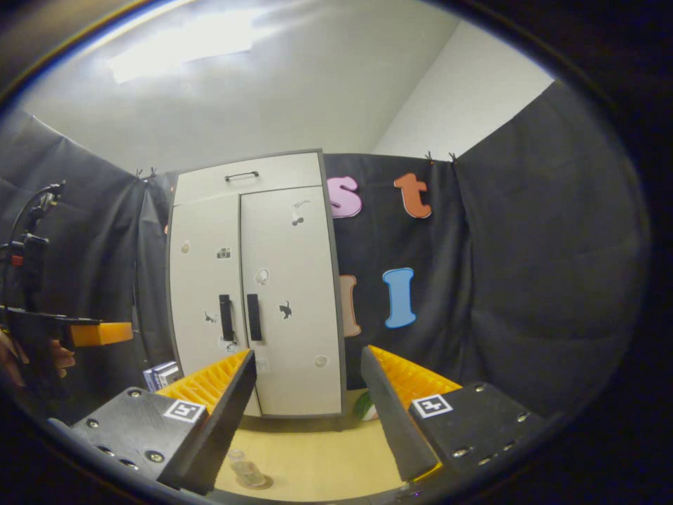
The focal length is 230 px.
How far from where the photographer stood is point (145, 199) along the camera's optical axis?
850 millimetres

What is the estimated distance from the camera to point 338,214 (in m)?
1.05

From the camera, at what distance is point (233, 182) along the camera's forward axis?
0.65 metres

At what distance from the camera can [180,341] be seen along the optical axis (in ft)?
1.70

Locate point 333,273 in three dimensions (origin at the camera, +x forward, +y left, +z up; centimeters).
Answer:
(62.4, 0.8, -6.8)

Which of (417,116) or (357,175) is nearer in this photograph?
(357,175)

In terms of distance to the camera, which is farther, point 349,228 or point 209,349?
point 349,228

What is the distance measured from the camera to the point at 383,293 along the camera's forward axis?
1.02m

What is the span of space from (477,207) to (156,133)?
3023 millimetres

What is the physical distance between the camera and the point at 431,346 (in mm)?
981

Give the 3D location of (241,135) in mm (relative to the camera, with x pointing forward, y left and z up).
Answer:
(2103, 1042, 1559)

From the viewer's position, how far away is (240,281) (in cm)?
58.3

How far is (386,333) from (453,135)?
1.56 meters

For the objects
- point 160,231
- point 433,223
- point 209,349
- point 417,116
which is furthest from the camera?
point 417,116

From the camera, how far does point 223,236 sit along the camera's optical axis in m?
0.61

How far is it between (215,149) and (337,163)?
2017 millimetres

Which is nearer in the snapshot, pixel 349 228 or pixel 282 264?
pixel 282 264

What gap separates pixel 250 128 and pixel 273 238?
2.22m

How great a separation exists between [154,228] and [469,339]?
1.78m

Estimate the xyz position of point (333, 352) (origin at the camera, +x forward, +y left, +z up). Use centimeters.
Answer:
(57.5, 0.1, -31.8)

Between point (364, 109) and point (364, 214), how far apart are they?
6.205 ft

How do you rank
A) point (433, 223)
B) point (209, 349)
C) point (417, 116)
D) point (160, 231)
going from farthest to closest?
1. point (417, 116)
2. point (433, 223)
3. point (160, 231)
4. point (209, 349)

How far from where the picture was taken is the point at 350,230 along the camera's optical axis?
1.05m
